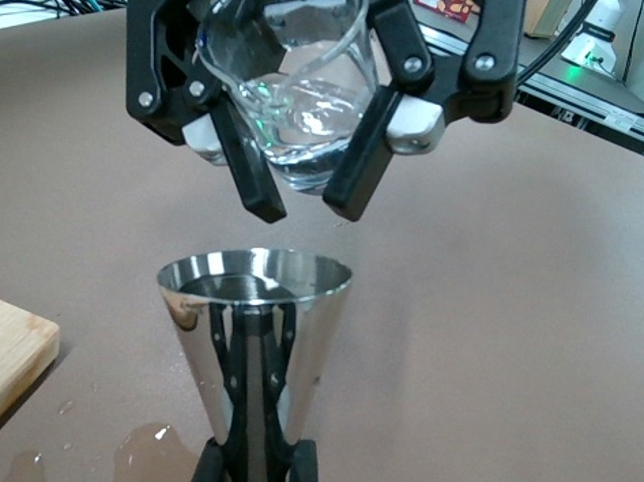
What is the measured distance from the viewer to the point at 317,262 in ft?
0.456

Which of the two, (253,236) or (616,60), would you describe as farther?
(616,60)

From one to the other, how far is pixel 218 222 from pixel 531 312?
255 millimetres

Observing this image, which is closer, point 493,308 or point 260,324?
point 260,324

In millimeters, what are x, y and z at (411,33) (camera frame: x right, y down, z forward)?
(28, -65, 170)

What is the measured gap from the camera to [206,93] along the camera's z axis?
0.625ft

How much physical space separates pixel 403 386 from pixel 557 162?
664mm

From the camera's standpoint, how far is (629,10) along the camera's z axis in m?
2.158

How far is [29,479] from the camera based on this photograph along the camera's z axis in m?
0.187

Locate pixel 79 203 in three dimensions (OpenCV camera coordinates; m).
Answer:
(-0.159, -0.025, 0.339)

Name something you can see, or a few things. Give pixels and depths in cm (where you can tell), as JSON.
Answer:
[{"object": "glass cup", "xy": [289, 68]}, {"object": "jigger", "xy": [251, 334], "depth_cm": 11.1}]

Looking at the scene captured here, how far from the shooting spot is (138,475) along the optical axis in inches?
8.03

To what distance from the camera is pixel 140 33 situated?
204 millimetres

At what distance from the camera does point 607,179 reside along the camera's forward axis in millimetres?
866

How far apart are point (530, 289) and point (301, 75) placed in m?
0.359

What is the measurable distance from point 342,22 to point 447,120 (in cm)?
4.5

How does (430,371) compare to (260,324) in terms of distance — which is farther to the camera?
(430,371)

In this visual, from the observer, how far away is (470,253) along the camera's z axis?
473mm
